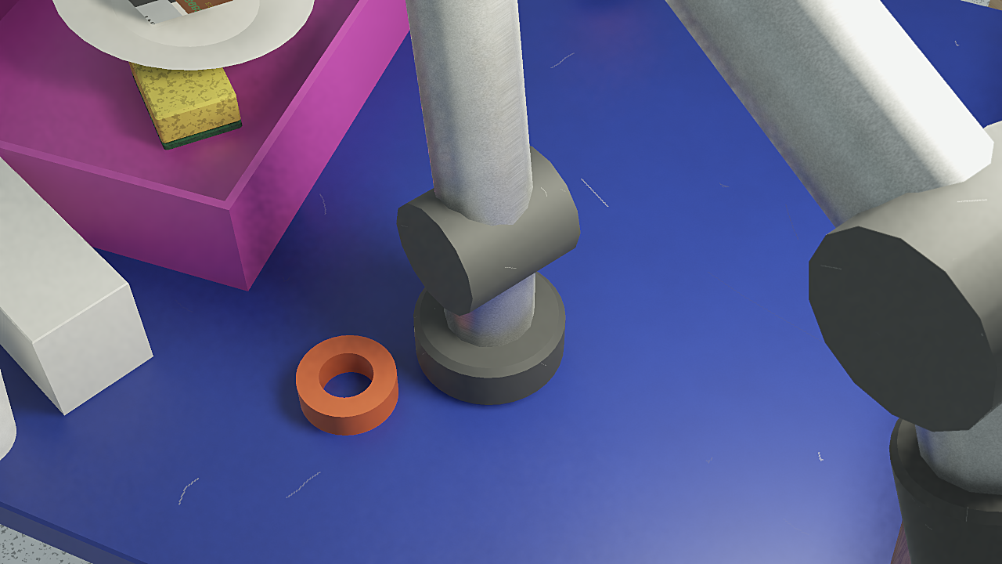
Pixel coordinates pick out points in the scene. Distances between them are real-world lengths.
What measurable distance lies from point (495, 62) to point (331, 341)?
23.7cm

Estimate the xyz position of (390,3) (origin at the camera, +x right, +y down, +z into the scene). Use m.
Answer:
(-0.079, -0.198, 0.952)

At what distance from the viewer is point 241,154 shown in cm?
91.7

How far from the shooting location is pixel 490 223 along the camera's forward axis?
2.274 ft

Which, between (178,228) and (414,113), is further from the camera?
(414,113)

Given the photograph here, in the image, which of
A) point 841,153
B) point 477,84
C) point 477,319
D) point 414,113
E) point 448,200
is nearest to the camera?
point 841,153

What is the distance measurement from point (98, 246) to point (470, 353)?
0.269m

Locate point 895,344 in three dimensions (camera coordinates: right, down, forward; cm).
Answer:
(11.5, 1.8, 39.0)

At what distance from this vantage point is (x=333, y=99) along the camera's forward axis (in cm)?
89.7

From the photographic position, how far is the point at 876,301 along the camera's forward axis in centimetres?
38.8

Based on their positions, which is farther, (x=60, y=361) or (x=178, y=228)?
(x=178, y=228)

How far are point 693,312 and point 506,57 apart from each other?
0.263 meters

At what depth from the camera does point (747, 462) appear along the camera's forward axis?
0.761m

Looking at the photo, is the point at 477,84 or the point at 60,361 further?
the point at 60,361

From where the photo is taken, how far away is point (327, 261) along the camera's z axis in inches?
33.81

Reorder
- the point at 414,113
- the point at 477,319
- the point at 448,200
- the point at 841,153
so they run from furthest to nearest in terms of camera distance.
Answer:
1. the point at 414,113
2. the point at 477,319
3. the point at 448,200
4. the point at 841,153

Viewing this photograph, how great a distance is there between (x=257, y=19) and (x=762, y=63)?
0.620 metres

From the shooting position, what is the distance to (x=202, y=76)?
0.921 meters

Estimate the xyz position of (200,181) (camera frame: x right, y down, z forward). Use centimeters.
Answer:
(-20.2, -6.8, 90.1)

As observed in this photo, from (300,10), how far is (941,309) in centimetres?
67.7

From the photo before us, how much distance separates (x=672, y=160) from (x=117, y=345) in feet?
1.269

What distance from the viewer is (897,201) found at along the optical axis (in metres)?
0.383

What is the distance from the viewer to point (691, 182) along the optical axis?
0.903m
